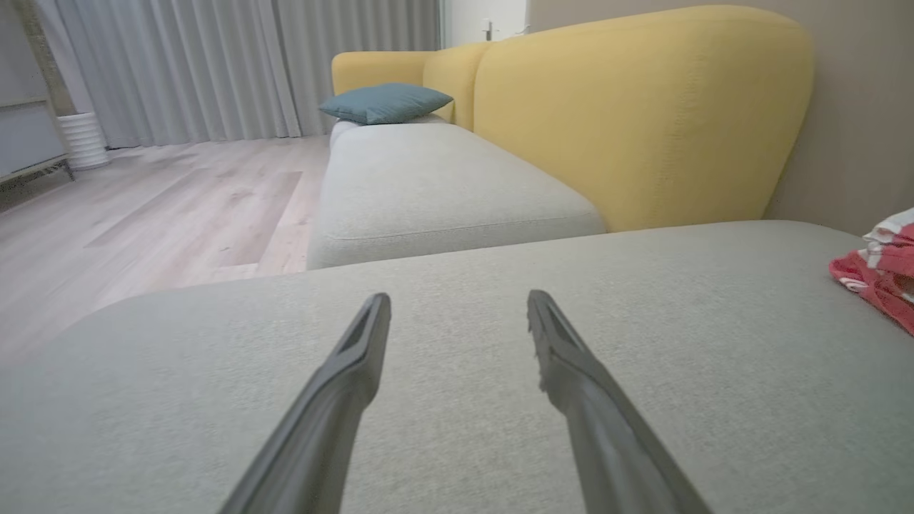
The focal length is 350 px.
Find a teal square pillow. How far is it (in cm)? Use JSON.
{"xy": [395, 102], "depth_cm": 155.0}
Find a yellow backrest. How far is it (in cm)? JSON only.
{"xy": [648, 102], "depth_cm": 58.9}
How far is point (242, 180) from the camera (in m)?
2.036
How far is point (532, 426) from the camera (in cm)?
21.4
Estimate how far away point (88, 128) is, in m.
2.303
